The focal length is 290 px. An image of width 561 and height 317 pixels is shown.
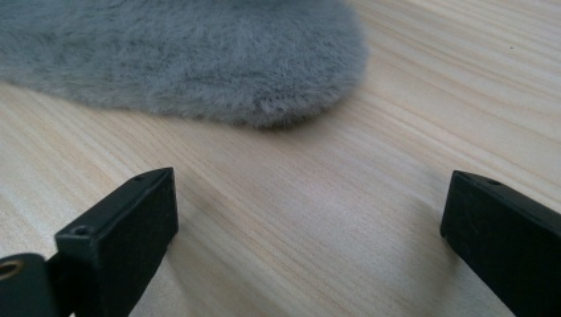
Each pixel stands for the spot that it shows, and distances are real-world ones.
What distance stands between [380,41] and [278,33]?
62 millimetres

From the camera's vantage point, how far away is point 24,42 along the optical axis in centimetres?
11.6

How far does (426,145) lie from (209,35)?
0.096 meters

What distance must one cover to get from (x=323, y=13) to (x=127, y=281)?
0.119m

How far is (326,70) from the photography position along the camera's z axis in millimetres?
102

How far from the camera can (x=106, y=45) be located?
11.0 cm

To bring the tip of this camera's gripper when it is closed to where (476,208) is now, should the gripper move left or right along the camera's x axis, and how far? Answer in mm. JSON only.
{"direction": "right", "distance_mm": 40}

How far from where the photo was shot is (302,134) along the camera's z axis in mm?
119

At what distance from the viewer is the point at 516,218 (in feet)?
0.201

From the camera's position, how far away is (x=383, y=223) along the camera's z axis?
4.03 inches

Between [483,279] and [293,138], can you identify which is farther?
[293,138]

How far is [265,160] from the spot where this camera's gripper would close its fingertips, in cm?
1.6

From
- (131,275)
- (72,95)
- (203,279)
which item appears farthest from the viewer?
(72,95)

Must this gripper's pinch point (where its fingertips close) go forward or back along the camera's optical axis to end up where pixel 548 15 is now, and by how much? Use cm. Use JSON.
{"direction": "forward", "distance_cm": 3.8}

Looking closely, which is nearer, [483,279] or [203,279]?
[483,279]

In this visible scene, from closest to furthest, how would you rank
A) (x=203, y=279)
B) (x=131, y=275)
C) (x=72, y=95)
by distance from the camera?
(x=131, y=275), (x=203, y=279), (x=72, y=95)

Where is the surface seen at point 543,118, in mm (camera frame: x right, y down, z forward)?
(113, -17, 123)

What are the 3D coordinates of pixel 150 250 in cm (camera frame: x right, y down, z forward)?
(-3.2, 2.2, 7.0)

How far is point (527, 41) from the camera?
142 millimetres

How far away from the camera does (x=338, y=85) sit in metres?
0.101

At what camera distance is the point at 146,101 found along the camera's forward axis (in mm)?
108

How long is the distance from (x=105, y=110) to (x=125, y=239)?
0.260 ft

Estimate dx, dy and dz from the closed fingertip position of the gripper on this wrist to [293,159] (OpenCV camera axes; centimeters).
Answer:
(-0.4, -0.6, 0.1)

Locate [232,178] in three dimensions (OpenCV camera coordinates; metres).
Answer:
(-0.018, 0.008, 0.110)
